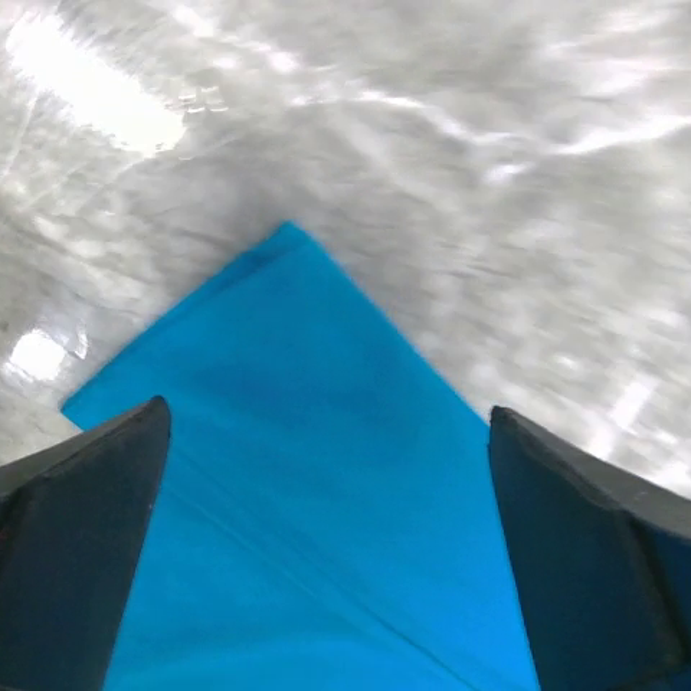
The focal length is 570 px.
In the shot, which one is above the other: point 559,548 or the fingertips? The fingertips.
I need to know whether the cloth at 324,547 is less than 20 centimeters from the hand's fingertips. Yes.
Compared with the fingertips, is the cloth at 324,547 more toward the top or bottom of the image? Bottom.
